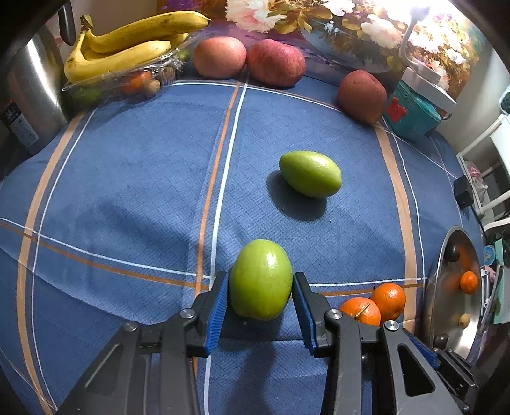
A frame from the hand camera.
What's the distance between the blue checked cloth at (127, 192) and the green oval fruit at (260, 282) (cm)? 13.0
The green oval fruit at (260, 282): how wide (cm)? 3.7
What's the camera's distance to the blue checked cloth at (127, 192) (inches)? 5.4
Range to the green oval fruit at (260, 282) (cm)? 10.1
